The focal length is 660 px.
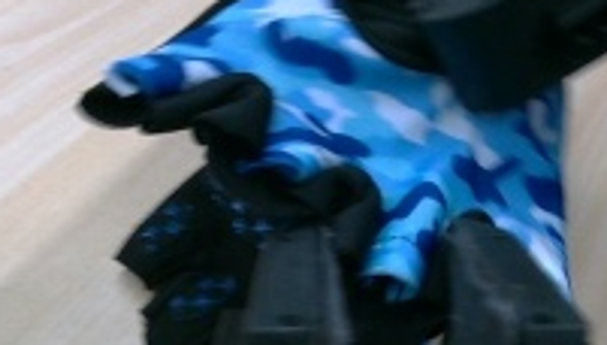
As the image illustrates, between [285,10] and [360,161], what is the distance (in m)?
0.034

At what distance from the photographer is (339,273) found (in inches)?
3.47

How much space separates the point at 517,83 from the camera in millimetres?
119

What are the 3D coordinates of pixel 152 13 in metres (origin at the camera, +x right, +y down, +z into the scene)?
(-0.059, -0.062, 0.267)

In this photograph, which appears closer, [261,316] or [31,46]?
[261,316]

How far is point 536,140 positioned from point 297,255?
0.228 feet

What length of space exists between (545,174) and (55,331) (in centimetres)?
12.6

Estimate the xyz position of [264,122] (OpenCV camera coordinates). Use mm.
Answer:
(-6, -8, 113)

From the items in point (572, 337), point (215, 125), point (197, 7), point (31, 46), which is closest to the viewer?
point (572, 337)

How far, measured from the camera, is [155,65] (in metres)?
0.112

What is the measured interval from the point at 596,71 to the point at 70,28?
202 mm

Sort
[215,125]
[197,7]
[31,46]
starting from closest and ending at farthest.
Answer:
[215,125]
[31,46]
[197,7]

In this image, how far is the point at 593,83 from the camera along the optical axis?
0.246 m

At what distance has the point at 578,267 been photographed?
0.188 metres

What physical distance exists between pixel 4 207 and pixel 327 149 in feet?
0.410

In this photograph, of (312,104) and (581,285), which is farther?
(581,285)

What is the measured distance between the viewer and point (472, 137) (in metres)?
0.127

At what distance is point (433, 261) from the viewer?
0.096 meters

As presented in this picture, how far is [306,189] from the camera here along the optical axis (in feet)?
0.346

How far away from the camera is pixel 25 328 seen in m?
0.171

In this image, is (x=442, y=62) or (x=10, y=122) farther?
(x=10, y=122)

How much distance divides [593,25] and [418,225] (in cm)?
5.0

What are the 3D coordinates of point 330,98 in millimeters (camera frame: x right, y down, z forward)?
(5, -13, 122)
